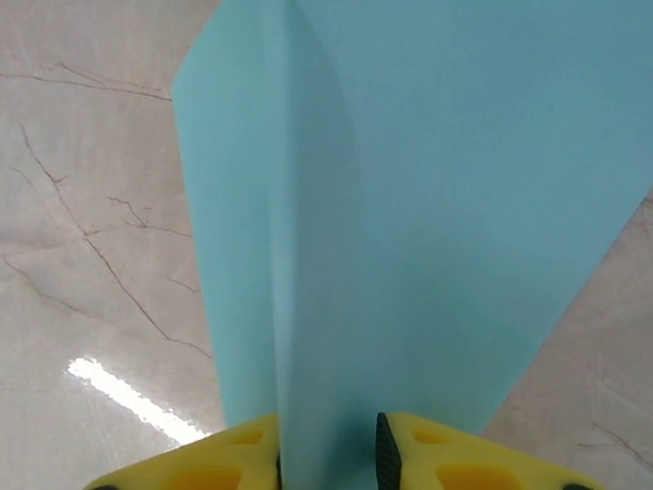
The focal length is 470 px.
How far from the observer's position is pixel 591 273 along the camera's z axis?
0.299 feet

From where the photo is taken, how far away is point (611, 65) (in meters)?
0.090

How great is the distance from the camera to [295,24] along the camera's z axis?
3.98 inches

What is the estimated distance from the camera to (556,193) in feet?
0.299

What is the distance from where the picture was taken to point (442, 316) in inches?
3.68

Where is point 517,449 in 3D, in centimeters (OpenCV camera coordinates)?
(3.8, 4.1, 9.2)

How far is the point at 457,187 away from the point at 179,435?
0.080 metres

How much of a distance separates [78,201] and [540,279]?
0.102m

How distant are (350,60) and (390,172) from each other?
2.5 centimetres

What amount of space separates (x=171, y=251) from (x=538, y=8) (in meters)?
0.091

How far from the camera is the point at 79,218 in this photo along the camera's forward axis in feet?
0.353

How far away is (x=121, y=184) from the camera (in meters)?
0.106

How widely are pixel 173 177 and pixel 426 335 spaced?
0.211 ft

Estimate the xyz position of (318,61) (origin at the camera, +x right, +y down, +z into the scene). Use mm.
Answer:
(-2, -39, 100)

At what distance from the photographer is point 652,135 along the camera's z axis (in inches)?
3.54

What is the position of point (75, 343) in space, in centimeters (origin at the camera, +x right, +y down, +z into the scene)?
(-5.7, 2.3, 10.6)

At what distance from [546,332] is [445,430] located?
3.1 centimetres

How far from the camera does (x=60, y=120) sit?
109 millimetres
